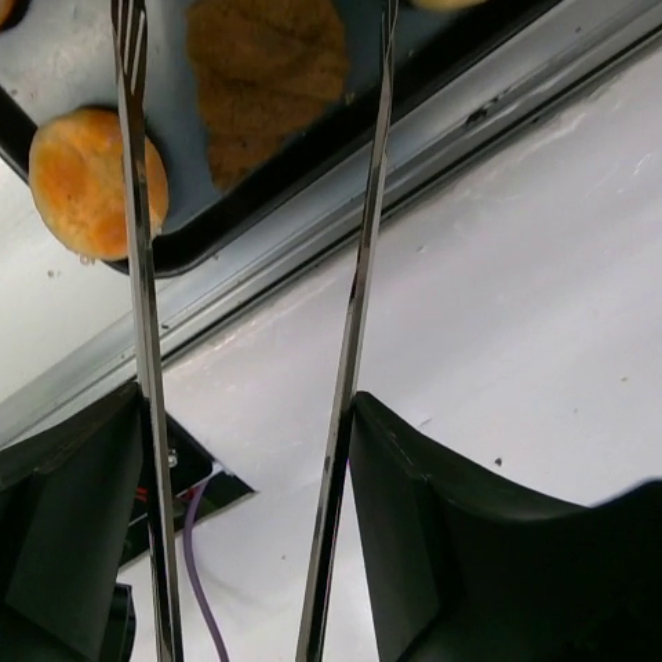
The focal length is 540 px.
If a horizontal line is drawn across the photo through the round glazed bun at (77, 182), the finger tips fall below it.
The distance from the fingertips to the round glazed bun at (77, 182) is 14cm.
